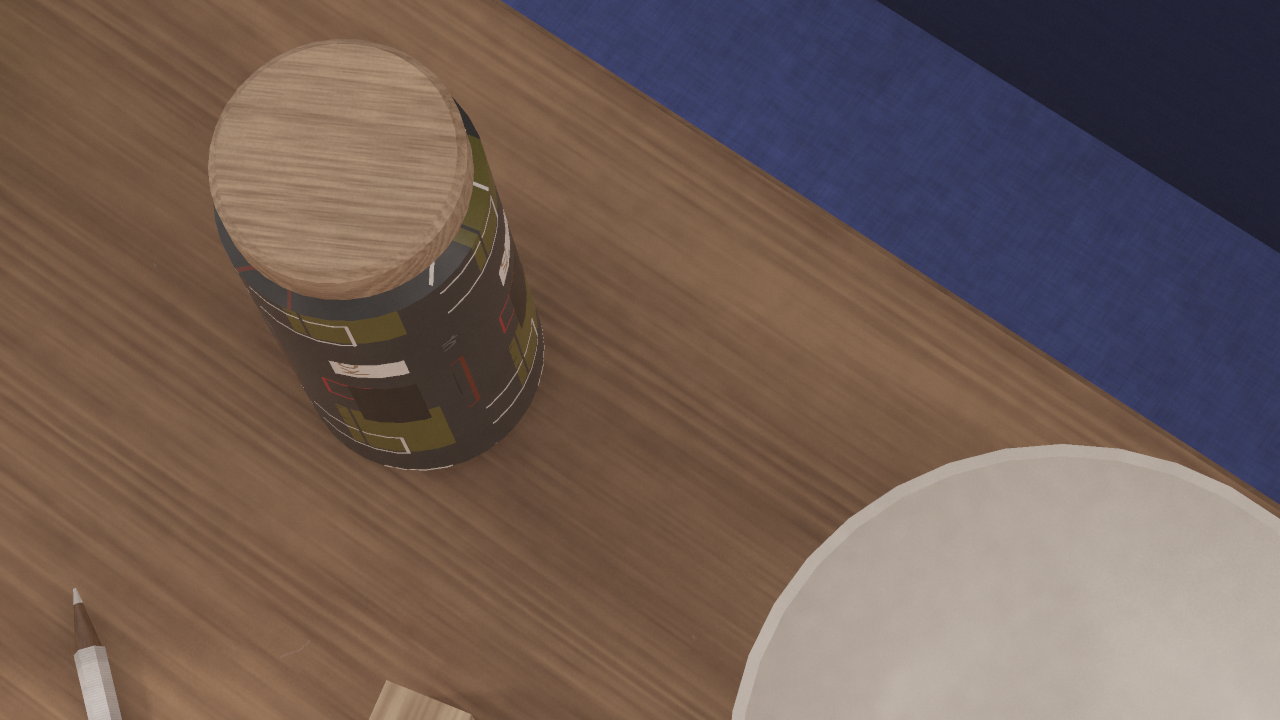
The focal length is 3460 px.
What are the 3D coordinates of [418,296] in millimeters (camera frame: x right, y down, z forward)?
(-48, -14, 752)

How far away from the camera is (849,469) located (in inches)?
33.97

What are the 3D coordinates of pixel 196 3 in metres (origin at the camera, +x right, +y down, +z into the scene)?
(-0.117, -0.094, 0.915)

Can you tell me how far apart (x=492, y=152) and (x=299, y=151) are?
15.7 cm

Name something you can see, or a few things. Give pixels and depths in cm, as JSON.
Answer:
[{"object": "jar", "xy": [378, 251], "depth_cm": 73.5}]

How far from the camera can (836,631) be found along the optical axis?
0.82 metres

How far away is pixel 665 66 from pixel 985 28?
0.493ft

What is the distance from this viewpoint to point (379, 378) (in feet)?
2.60

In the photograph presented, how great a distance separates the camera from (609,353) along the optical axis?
87.7cm

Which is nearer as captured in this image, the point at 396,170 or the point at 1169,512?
the point at 396,170

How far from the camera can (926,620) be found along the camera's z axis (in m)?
0.83

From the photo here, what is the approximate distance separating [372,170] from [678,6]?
848mm

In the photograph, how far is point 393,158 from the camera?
0.74 m

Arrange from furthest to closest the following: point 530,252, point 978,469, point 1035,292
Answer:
point 1035,292, point 530,252, point 978,469

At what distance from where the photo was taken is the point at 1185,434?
1497 millimetres

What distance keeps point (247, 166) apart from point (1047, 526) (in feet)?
0.71

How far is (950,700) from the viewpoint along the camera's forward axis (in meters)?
0.84
